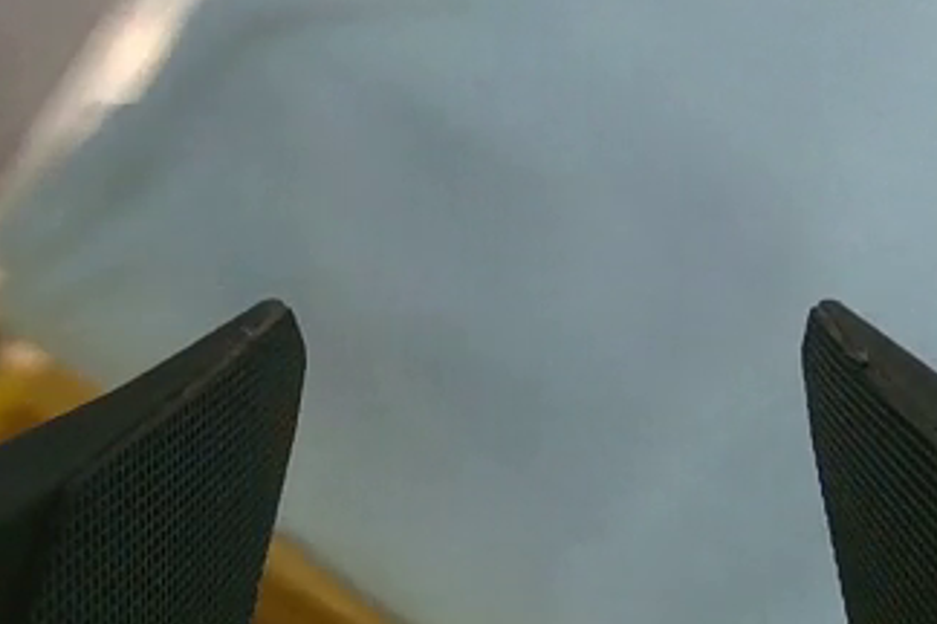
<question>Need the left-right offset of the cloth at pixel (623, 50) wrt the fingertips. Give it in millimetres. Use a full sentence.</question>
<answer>Compared with the fingertips, the cloth at pixel (623, 50) sits off to the side by 13 millimetres right.</answer>
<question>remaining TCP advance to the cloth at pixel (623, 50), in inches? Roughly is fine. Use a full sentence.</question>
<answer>In the pointing direction, the distance still to close between the jaws and the cloth at pixel (623, 50) is 4 inches.</answer>
